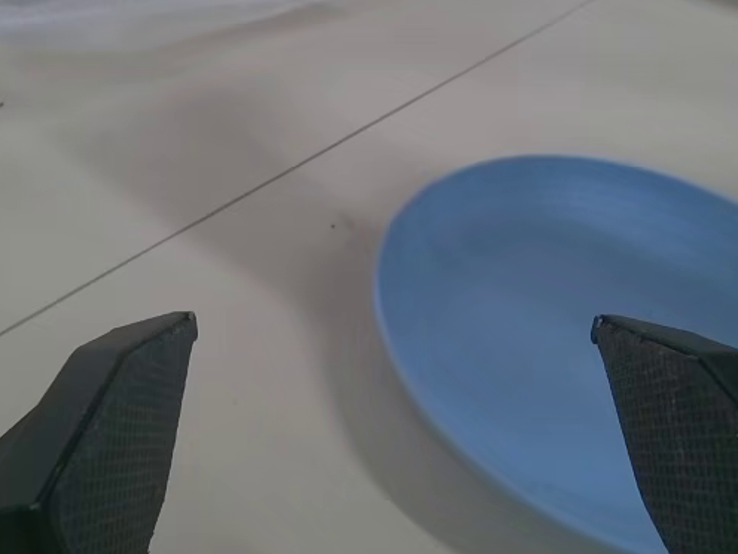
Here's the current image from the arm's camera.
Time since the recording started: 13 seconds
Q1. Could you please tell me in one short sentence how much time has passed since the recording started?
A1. 13 seconds have passed since the recording started.

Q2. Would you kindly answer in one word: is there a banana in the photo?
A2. No

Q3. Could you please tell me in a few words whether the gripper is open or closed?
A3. The gripper is open.

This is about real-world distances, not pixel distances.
Q4. How far is the spot at (x=20, y=85) from the spot at (x=723, y=368)?
A4. 392 mm

Q5. need distance the spot at (x=627, y=273) to the table seen at (x=91, y=213)
A5. 241 mm

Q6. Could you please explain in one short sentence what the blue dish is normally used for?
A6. It is normally used for holding or serving food.

